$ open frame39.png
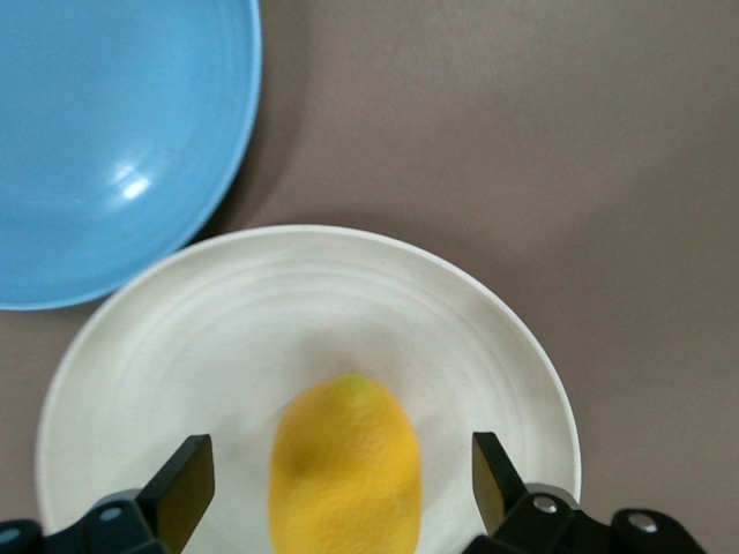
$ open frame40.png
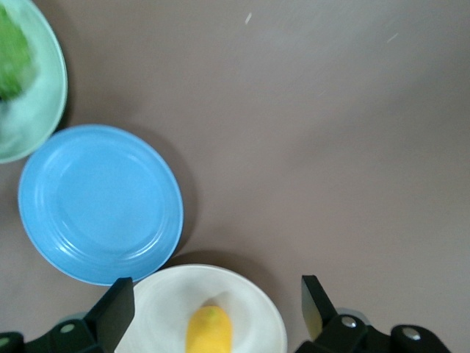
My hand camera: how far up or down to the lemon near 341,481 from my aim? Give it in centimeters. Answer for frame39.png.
down 0.8 cm
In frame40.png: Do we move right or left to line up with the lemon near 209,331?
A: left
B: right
A
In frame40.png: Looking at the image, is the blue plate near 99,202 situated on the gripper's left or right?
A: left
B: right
A
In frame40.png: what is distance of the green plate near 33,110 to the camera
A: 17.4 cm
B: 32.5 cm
B
